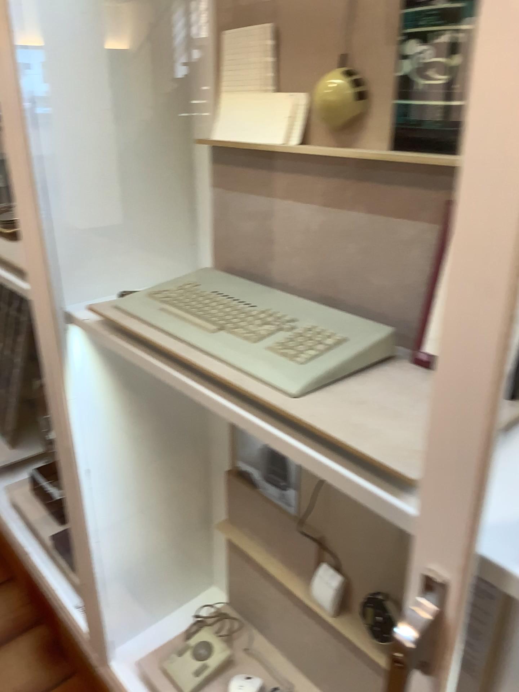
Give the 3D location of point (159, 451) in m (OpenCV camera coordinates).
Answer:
(-0.22, 0.25, 1.30)

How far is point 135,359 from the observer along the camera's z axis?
0.93 meters

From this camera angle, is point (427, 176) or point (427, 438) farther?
point (427, 176)

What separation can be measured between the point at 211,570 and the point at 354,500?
764 millimetres

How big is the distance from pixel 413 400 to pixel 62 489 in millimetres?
895

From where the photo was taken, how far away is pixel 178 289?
1.04m

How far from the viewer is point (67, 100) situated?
1049 mm

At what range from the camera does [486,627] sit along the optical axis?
0.99 metres

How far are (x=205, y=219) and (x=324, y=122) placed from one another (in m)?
0.44

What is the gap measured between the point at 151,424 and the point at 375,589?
0.56m

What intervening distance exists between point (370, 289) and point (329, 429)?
12.7 inches

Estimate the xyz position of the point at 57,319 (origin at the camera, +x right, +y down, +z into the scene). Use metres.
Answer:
(-0.41, -0.04, 1.16)

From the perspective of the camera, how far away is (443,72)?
0.78 metres

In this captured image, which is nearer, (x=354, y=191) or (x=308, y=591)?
(x=308, y=591)

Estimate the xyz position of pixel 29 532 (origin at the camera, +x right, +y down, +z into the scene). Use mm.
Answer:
(-790, 670, 1992)

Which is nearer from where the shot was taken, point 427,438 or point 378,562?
point 427,438

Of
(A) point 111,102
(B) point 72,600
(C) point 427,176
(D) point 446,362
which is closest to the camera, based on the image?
(D) point 446,362

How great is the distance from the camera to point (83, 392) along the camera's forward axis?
1.30m

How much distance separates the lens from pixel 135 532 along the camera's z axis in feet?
4.85

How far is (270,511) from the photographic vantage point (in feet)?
3.58

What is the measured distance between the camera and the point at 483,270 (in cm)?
56

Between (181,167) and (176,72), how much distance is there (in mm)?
203

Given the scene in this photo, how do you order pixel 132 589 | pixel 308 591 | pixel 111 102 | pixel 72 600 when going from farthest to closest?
pixel 72 600 → pixel 132 589 → pixel 111 102 → pixel 308 591
